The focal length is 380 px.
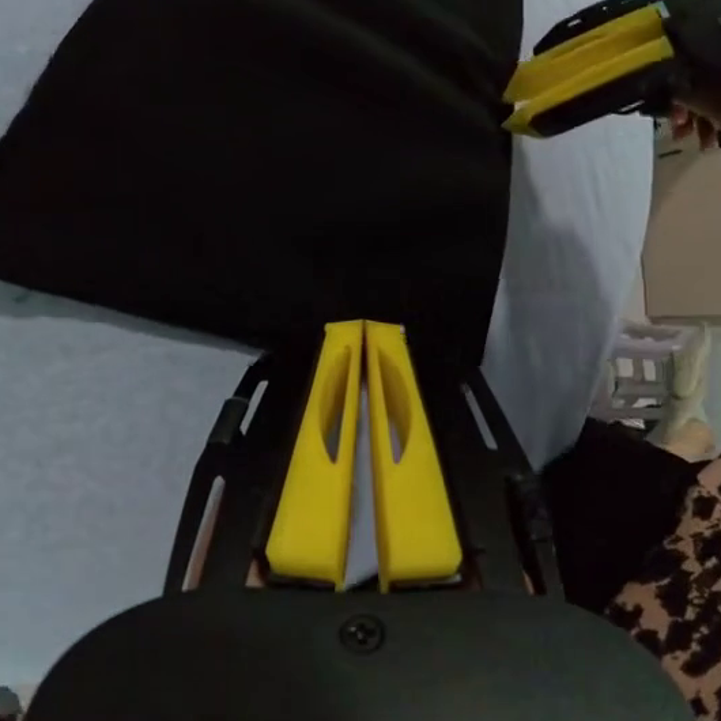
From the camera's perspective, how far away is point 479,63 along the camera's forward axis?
199 mm

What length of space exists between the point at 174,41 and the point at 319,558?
213 millimetres

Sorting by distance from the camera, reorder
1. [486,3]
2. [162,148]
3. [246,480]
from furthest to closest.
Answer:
[486,3]
[162,148]
[246,480]

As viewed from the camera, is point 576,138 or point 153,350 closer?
point 153,350

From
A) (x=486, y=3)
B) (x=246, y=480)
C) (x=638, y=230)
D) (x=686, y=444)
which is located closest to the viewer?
(x=246, y=480)

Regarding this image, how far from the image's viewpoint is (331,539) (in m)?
0.067

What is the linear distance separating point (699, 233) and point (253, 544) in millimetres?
2444

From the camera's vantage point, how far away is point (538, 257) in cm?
24.9

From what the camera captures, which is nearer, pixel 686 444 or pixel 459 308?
pixel 459 308

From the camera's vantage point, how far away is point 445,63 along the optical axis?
0.189 m

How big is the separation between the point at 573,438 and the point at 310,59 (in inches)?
13.27

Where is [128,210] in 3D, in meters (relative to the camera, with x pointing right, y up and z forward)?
(-0.098, 0.062, 0.137)

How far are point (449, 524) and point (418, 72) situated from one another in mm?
227

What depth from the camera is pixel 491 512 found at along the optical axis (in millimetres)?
71

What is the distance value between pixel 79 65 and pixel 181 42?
5.1 centimetres

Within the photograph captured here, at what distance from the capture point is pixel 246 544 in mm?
65

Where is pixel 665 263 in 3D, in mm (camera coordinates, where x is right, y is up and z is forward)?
(1716, 517, 1707)

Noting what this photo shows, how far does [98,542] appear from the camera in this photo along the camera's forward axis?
0.467 feet

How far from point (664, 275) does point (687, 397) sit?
2.895ft

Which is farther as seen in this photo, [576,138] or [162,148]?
[576,138]

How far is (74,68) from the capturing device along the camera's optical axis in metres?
0.113

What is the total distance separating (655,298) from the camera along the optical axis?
180.6cm

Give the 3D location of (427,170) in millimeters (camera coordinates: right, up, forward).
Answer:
(37, 103, 193)
